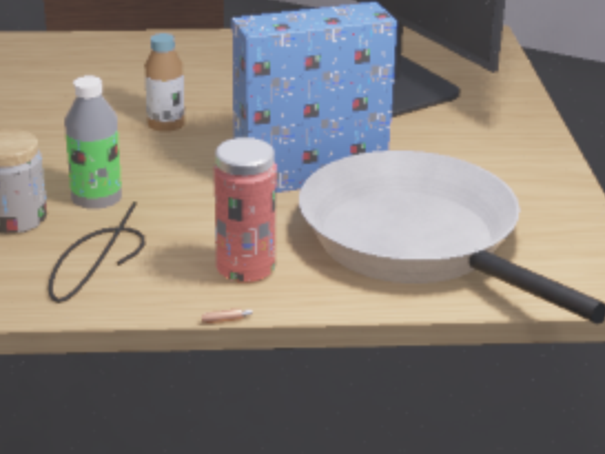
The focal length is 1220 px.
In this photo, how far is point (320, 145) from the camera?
1433mm

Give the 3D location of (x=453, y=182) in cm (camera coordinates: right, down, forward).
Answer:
(17.5, -5.2, 143.0)

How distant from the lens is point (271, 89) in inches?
54.14

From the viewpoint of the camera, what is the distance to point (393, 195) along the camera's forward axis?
1.438m

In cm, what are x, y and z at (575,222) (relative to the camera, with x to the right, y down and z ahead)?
(30.9, -0.6, 140.0)

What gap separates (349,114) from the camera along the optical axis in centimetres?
142.4

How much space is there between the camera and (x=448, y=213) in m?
1.404

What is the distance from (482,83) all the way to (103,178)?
605 mm

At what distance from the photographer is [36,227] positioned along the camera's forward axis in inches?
53.82

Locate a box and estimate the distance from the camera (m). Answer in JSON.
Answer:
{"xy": [313, 85], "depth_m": 1.390}

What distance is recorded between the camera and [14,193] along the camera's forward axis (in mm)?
1325

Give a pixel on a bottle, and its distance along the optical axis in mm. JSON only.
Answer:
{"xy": [91, 147], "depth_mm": 1367}

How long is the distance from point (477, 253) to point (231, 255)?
9.93 inches

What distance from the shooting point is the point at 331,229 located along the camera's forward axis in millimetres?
1371
